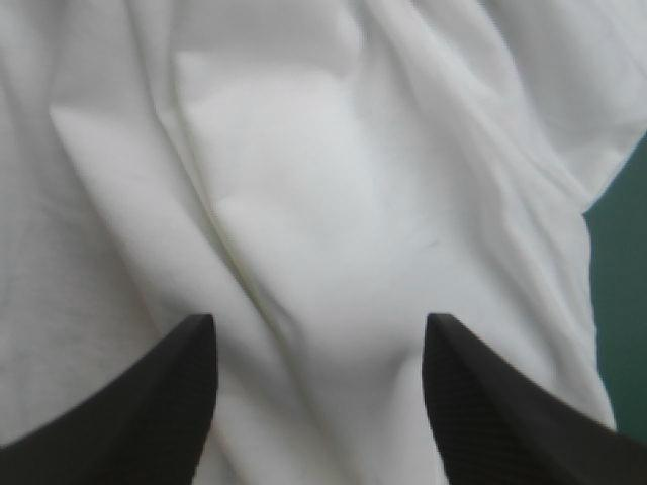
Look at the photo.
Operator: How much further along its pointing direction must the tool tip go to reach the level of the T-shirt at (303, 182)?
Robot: It's 3.7 centimeters.
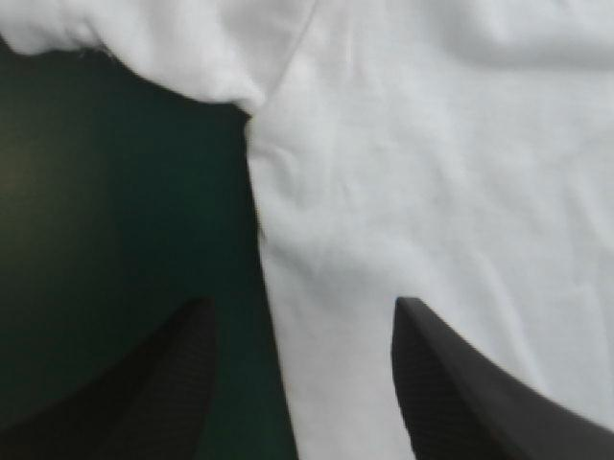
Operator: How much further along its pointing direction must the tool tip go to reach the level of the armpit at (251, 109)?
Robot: It's 2.9 centimeters.
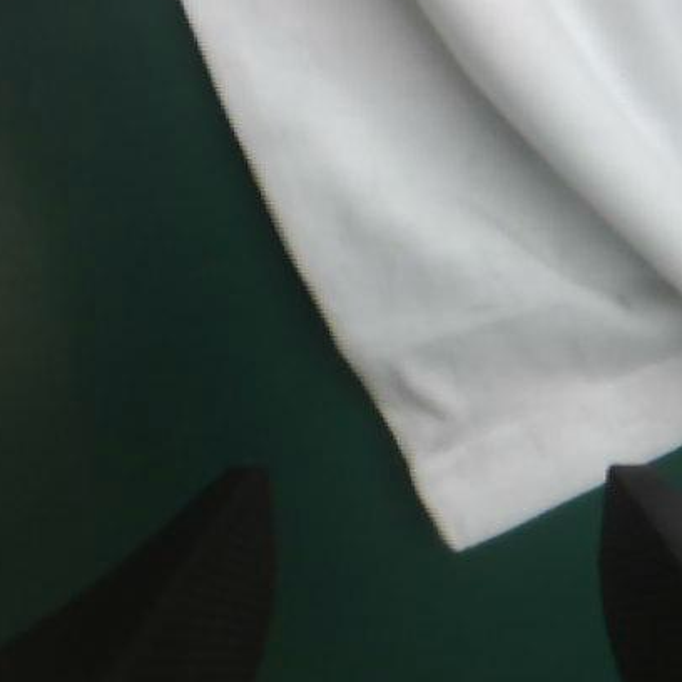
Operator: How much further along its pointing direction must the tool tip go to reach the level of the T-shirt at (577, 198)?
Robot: It's 7.4 centimeters.
